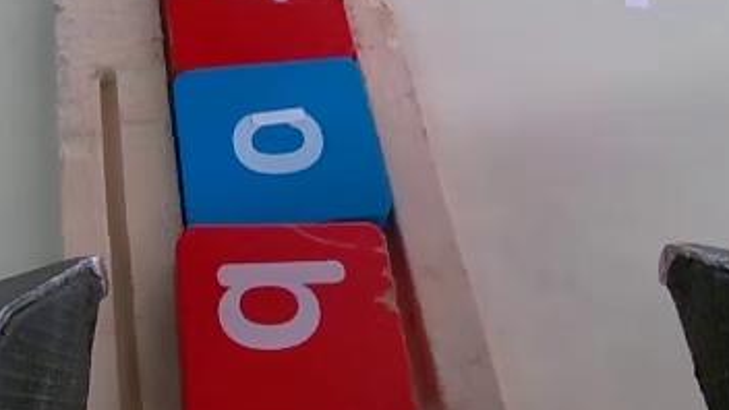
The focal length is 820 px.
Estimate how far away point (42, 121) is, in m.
0.136
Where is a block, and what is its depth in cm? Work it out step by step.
Position in the image: (293, 338)
Opposite edges: (180, 343), (403, 327)
Size in pixels = sqrt((403 - 180)^2 + (343 - 327)^2) = 224 px
Actual size: about 2.9 cm
Distance = focal length * actual size / size in pixels = 820 * 2.9 / 224 = 10.6 cm
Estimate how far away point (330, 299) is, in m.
0.109
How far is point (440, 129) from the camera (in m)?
0.137
